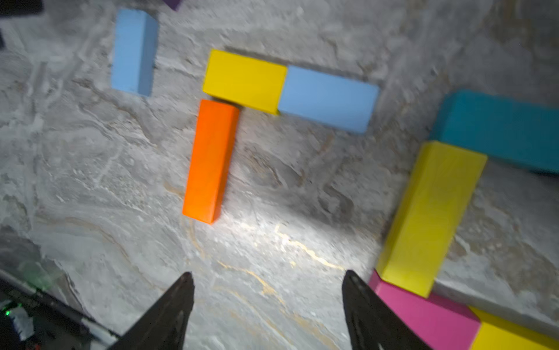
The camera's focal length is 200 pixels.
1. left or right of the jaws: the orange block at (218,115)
left
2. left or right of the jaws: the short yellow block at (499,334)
right
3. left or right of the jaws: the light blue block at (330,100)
right
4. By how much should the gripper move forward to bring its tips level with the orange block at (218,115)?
8.9cm
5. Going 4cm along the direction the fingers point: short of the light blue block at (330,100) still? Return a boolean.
true
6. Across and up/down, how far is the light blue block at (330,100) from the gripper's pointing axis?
3.8cm to the right, then 6.9cm up
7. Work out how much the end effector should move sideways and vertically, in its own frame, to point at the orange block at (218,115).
4.2cm to the left, then 5.7cm up
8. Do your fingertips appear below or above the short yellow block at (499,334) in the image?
above
